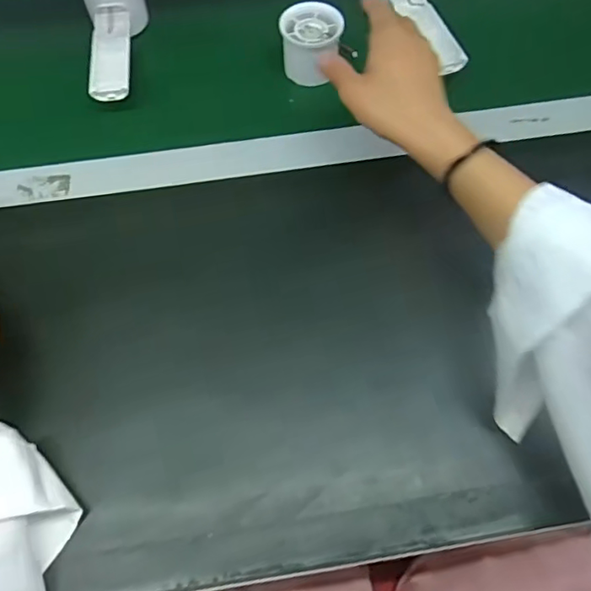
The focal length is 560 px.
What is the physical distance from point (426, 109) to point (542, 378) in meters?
0.191

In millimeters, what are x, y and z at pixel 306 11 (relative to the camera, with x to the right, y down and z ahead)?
(10, -262, 498)

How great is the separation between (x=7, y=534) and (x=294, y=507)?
171mm

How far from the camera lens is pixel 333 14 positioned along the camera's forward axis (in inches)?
19.46

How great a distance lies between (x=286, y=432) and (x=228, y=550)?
0.082m

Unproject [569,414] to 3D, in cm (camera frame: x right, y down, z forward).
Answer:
(16.1, 6.9, 33.6)

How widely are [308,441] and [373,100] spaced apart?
0.244 meters

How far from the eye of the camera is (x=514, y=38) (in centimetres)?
85.4

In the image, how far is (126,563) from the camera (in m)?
0.357

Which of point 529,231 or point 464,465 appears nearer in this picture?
point 529,231

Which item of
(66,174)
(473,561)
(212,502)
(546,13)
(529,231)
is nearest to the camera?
(529,231)

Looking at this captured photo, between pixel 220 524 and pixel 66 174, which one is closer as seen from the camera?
pixel 220 524

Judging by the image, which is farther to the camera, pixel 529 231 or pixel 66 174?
pixel 66 174

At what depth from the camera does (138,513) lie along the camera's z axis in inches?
14.66

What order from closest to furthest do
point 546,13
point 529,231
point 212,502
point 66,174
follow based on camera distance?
point 529,231
point 212,502
point 66,174
point 546,13

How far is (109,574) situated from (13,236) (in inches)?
10.28

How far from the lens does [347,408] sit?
0.409 meters

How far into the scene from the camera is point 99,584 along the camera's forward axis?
349 mm

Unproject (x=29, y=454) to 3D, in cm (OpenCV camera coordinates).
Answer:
(-16.7, 9.9, 35.3)

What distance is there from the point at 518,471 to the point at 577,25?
2.134 ft

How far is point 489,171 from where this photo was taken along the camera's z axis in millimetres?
352

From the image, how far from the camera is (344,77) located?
0.403 meters

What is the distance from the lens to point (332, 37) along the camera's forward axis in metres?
0.488
